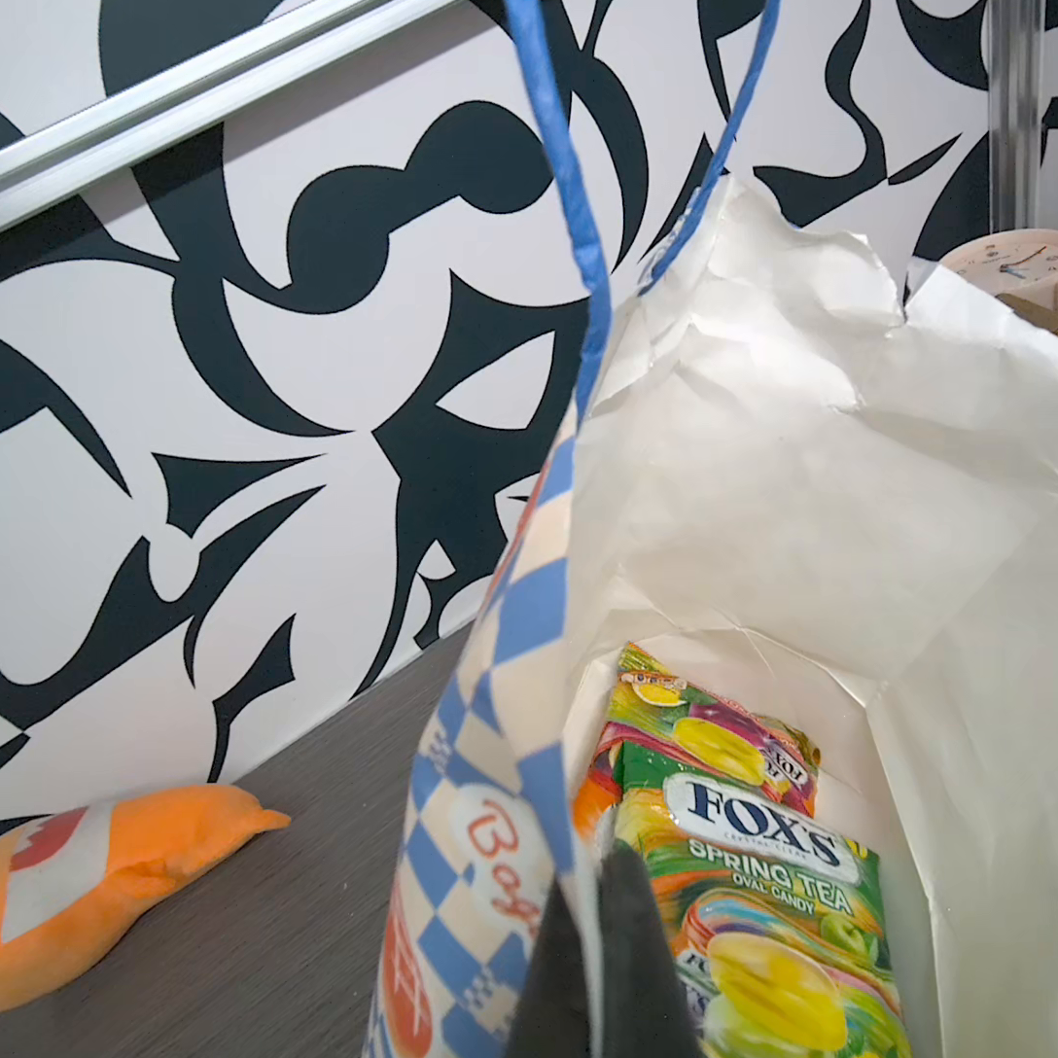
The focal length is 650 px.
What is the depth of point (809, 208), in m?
0.638
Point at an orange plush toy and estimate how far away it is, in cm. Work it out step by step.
Pixel: (55, 888)
Edge pixels: (24, 824), (112, 945)
Apparent size = √((112 - 24)² + (945 - 824)²) = 150 px
Real size ≈ 9.6 cm
Depth = focal length × real size / apparent size = 650 × 9.6 / 150 = 41.6 cm
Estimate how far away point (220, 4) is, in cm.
39.1
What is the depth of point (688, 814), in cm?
23.8
